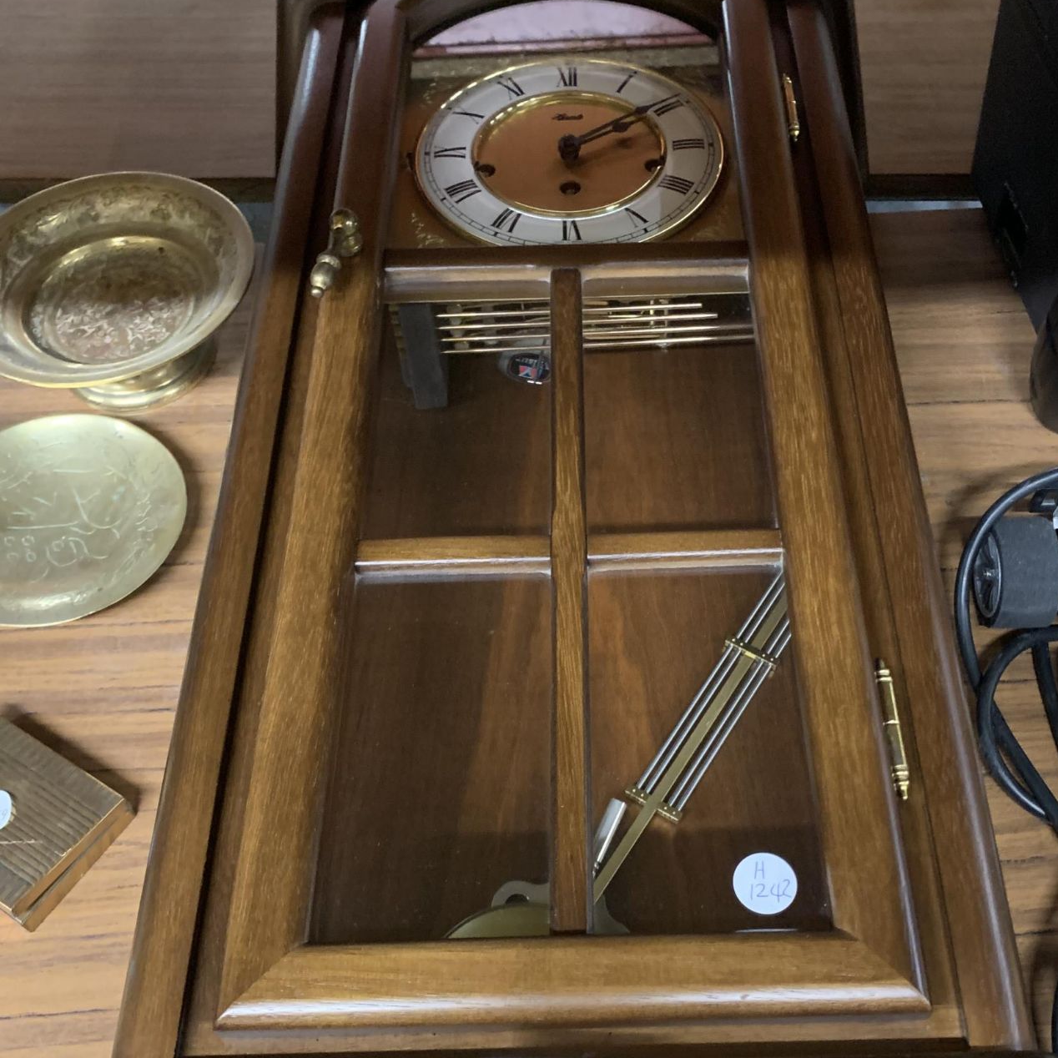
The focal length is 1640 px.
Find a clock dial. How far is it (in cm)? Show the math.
Position in the image: (569, 153)
Opposite edges: (415, 163), (720, 147)
Size in the image = sqrt((720 - 415)^2 + (163 - 147)^2) = 305 px
Real size ≈ 15.0 cm
Distance from the camera = focal length * real size / size in the image = 1640 * 15.0 / 305 = 80.7 cm
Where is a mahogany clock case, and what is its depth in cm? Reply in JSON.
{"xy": [553, 671], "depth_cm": 64.6}
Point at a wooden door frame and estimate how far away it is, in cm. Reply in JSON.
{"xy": [318, 605], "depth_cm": 64.3}
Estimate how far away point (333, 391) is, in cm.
69.4
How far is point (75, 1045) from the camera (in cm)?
78.1
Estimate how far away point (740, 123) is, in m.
0.778
